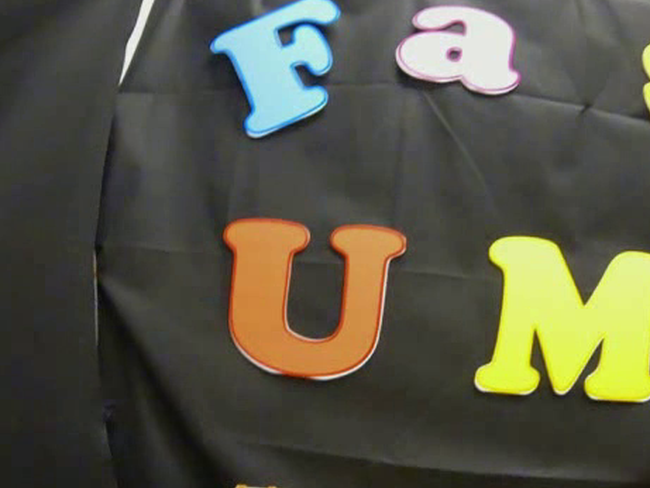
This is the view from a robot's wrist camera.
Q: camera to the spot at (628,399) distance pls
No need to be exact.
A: Its depth is about 57 cm.
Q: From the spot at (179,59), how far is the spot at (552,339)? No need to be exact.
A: 95 cm or so.
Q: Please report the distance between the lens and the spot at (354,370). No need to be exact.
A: 69 cm from the camera.
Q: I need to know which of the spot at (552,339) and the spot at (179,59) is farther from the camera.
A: The farther one is the spot at (179,59).
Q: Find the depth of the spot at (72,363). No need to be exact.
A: I'd say 71 cm.
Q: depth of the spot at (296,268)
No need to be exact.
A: About 75 cm from the camera.
